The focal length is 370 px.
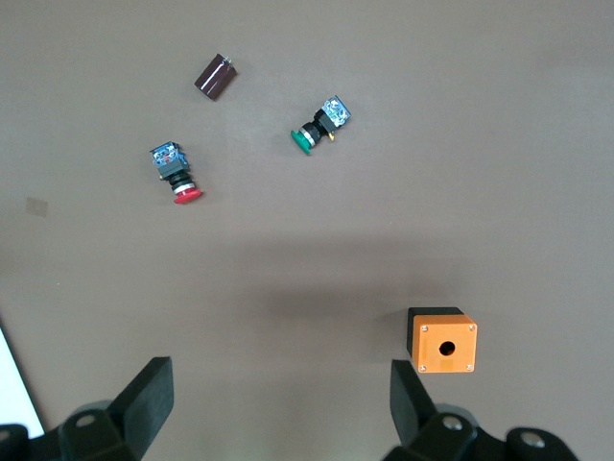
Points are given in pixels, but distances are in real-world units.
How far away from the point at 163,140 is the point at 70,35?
0.592 ft

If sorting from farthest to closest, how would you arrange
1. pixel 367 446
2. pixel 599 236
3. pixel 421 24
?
1. pixel 367 446
2. pixel 599 236
3. pixel 421 24

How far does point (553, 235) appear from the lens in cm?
54.0

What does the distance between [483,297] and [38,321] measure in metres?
0.68

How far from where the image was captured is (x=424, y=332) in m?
0.50

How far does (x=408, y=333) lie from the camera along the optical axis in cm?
56.2

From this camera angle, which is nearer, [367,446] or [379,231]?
[379,231]

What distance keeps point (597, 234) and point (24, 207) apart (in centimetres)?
83.7

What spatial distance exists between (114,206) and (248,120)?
231mm

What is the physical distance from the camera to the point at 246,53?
1.628 feet

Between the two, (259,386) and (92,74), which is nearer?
(92,74)

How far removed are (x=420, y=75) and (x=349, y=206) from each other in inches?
7.96

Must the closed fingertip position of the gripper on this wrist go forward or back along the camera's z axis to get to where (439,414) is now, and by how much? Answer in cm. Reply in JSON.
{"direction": "back", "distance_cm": 5.3}

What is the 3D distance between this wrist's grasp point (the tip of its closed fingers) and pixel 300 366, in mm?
438

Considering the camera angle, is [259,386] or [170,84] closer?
[170,84]

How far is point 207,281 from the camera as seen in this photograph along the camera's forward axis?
55.3 cm

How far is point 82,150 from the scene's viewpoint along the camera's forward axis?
20.45 inches

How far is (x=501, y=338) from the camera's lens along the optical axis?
56.8 cm

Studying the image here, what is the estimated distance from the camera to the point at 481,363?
0.57 metres

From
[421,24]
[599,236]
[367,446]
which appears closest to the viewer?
[421,24]

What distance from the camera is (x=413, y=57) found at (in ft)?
1.63

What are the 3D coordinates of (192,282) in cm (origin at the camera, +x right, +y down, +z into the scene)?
(-17.5, 7.6, 55.3)

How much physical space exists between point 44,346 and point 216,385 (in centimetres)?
27.2

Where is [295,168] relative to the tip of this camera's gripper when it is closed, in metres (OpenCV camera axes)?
(-0.010, -0.149, 0.360)

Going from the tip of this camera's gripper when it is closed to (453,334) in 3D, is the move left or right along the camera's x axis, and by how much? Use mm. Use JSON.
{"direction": "right", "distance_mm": 206}

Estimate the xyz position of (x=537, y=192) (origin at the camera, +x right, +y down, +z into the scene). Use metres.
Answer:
(0.328, -0.057, 0.529)

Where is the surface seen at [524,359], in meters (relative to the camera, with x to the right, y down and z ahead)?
(0.335, 0.199, 0.574)
